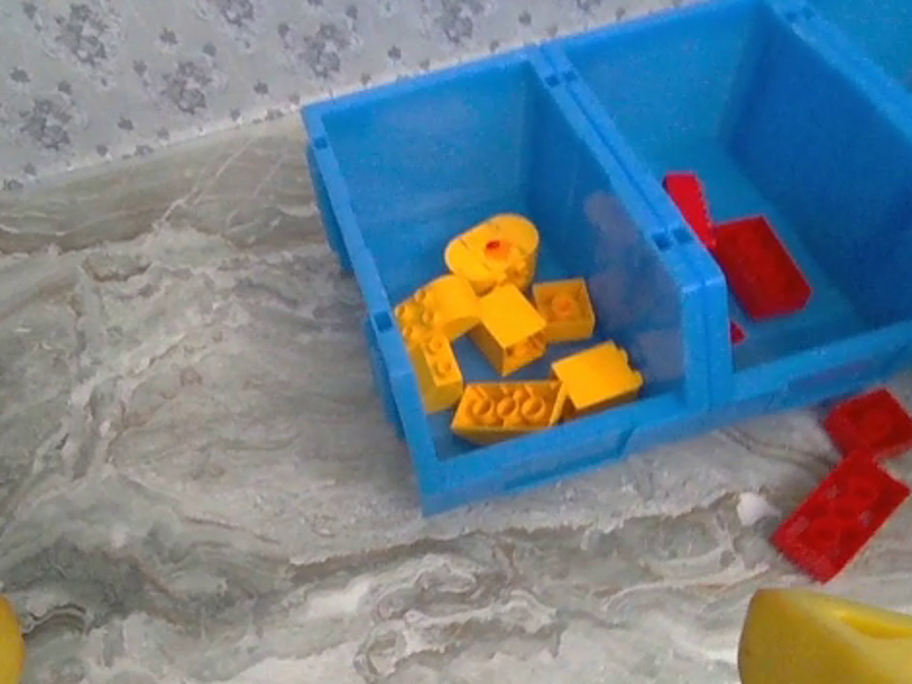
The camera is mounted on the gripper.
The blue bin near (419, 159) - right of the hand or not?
Yes
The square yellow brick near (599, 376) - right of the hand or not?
Yes
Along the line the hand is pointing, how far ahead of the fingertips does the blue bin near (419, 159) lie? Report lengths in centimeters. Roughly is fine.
43 centimeters
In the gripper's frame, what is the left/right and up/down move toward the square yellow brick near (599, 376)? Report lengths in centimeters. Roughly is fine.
Right 12 centimeters, then down 12 centimeters
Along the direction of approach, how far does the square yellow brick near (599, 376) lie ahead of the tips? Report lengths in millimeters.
306 millimeters
